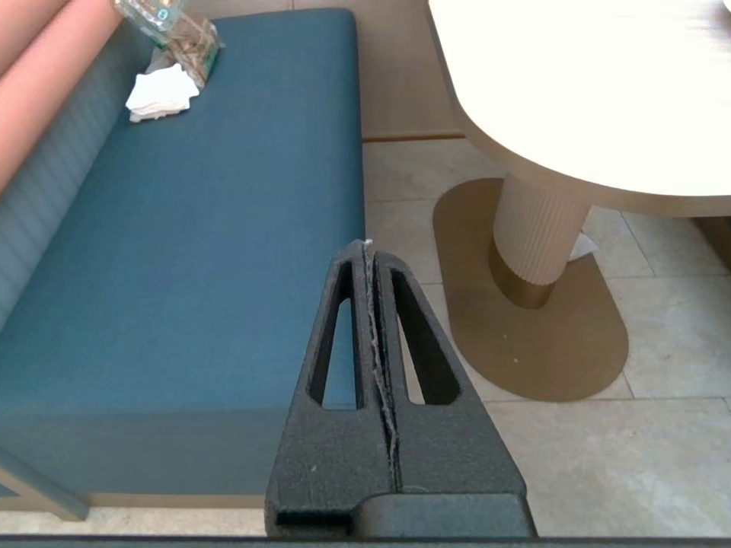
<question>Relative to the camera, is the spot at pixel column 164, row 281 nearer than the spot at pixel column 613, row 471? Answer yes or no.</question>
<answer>yes</answer>
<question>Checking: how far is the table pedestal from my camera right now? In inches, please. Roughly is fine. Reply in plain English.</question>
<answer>From the lens, the table pedestal is about 43 inches away.</answer>
